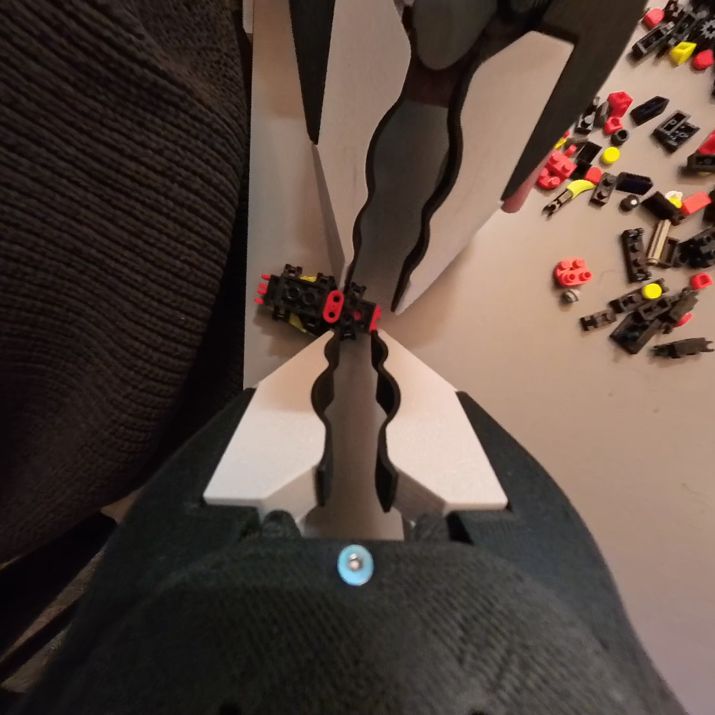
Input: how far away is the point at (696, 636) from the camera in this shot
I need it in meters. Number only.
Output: 0.158
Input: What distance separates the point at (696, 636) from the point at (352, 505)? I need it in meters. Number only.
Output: 0.193
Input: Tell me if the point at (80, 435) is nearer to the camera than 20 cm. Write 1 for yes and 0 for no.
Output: 1
